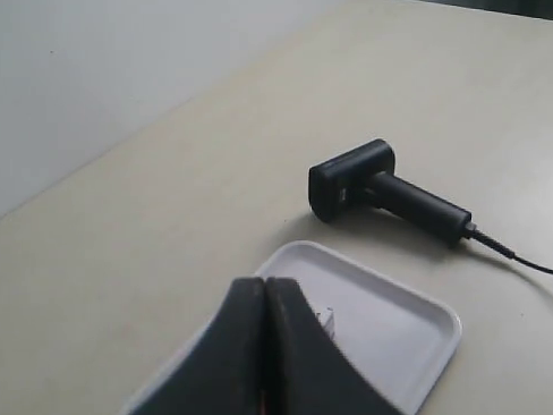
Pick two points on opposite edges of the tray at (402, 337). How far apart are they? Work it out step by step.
Real size ≈ 19.6 cm
Opposite edges: (287, 244), (442, 372)
Size in pixels = √((442 − 287)² + (372 − 244)²) = 201 px
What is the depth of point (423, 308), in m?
0.505
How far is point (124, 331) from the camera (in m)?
0.535
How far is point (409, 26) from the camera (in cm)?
96.8
